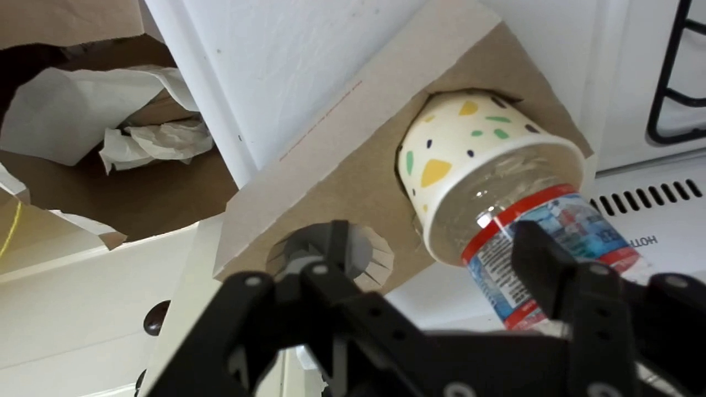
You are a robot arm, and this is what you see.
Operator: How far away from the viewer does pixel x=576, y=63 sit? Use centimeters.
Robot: Pixel x=576, y=63 sits about 27.4 centimeters away.
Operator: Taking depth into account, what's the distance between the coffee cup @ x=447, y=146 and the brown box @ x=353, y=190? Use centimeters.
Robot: Straight line: 6.5 centimeters.
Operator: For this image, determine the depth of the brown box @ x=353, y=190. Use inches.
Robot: Close to 9.0 inches.
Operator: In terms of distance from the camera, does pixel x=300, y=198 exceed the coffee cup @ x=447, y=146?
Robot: Yep.
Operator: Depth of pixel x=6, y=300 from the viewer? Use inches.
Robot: Around 33.1 inches.
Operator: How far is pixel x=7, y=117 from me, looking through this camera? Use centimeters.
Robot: I'd estimate 42.4 centimeters.
